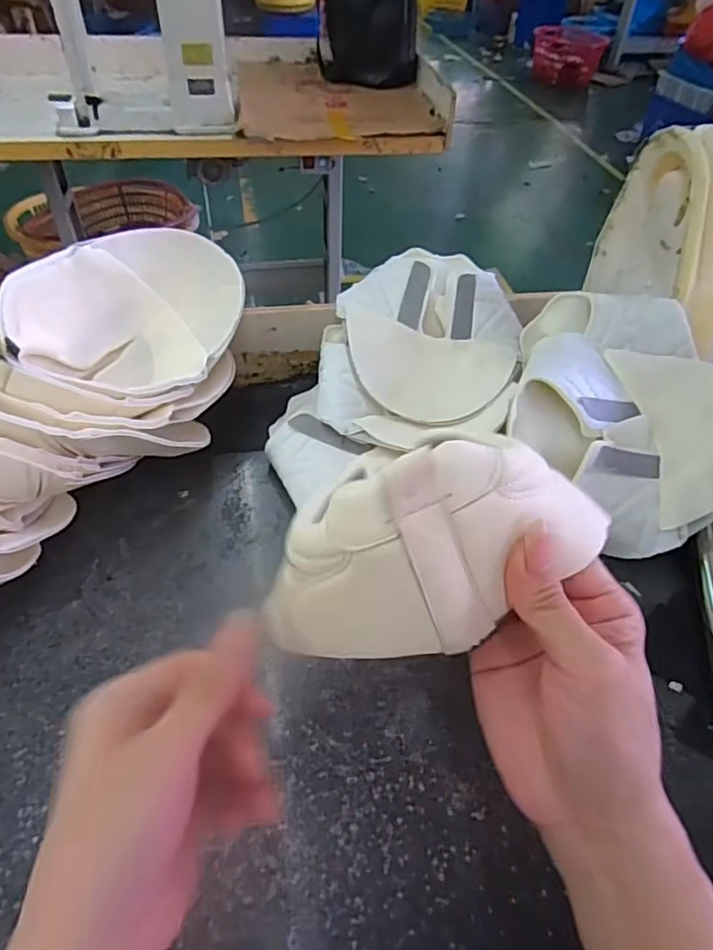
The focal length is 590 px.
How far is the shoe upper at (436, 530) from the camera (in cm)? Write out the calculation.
Endpoints: (281, 650), (545, 460)
Real span ≈ 12.9 cm
Apparent span = √((545 − 281)² + (650 − 460)²) = 325 px
Distance = focal length × real span ÷ apparent span = 590 × 12.9 ÷ 325 = 23.4 cm
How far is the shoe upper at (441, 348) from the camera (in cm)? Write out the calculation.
Endpoints: (345, 328), (522, 328)
Real span ≈ 17.0 cm
Apparent span = 522 − 345 = 177 px
Distance = focal length × real span ÷ apparent span = 590 × 17.0 ÷ 177 = 56.7 cm
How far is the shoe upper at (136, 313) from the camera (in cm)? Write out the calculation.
Endpoints: (0, 309), (243, 309)
Real span ≈ 21.5 cm
Apparent span = 243 − 0 = 243 px
Distance = focal length × real span ÷ apparent span = 590 × 21.5 ÷ 243 = 52.2 cm
